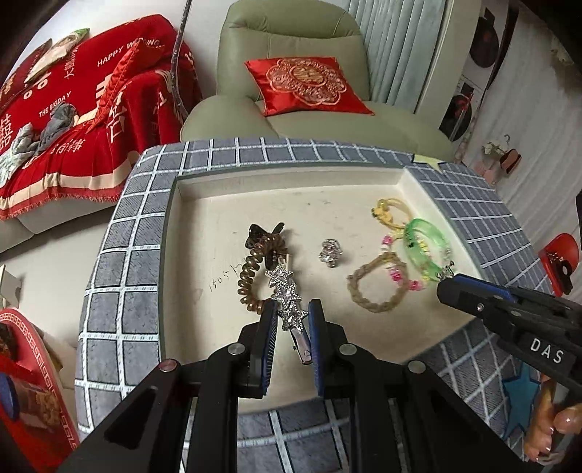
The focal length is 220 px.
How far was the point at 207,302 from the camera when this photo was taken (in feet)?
0.530

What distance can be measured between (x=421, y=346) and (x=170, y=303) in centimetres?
20.3

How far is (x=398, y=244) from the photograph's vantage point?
0.220 meters

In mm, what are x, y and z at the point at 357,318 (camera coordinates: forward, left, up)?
(168, -50, -56)

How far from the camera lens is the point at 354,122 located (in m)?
0.635

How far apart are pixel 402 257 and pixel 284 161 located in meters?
0.198

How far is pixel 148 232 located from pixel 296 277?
0.152 metres

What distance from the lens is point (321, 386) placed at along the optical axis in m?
0.067

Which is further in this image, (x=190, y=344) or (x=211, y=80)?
(x=211, y=80)

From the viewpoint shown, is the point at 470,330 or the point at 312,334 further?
the point at 470,330

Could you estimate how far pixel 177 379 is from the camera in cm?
6.2

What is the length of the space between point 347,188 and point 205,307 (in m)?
0.208

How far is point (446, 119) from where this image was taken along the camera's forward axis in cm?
118.0

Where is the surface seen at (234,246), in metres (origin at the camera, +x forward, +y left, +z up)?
(0.194, 0.052, 0.002)

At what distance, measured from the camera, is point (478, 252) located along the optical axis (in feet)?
0.790

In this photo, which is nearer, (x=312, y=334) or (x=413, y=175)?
(x=312, y=334)

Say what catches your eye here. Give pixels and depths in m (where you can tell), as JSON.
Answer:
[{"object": "green armchair", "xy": [309, 73], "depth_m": 0.661}, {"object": "cream tray", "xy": [189, 233], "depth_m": 0.196}, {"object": "brown coil hair tie", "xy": [255, 269]}, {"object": "silver star hair clip", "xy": [287, 298], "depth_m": 0.133}, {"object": "red-covered sofa", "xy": [83, 79]}]

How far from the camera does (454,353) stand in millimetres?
155
